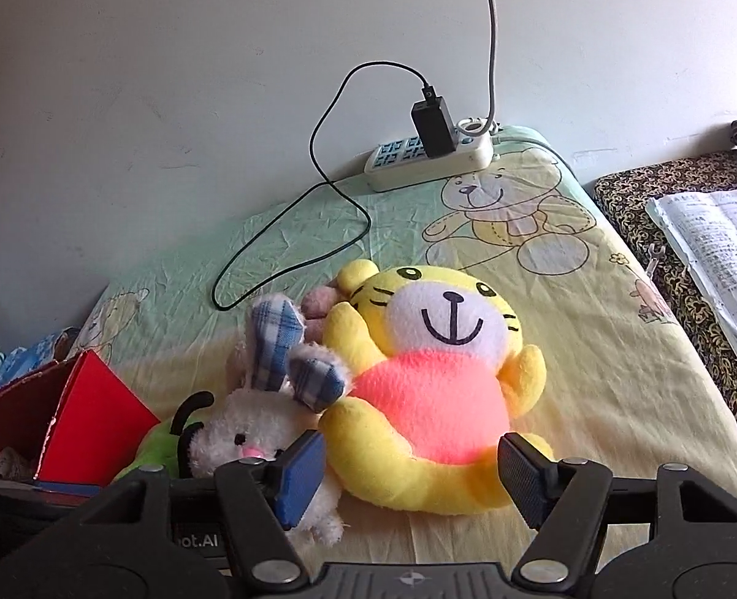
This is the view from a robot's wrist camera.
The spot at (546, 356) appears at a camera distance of 30.8 centimetres.
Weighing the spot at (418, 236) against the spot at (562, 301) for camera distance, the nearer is the spot at (562, 301).
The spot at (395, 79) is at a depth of 57.8 centimetres.
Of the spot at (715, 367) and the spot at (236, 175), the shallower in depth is the spot at (715, 367).
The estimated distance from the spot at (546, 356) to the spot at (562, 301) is 5.6 centimetres.
